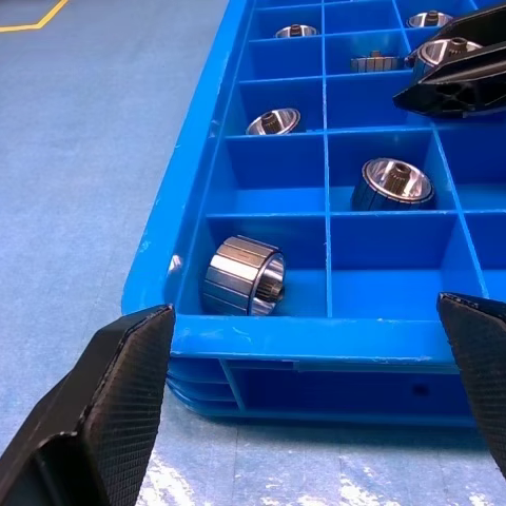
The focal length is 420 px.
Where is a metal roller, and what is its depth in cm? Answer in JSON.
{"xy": [242, 285], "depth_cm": 15.5}
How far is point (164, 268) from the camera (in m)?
0.134
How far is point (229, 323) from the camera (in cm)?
11.9
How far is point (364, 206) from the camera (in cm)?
19.4
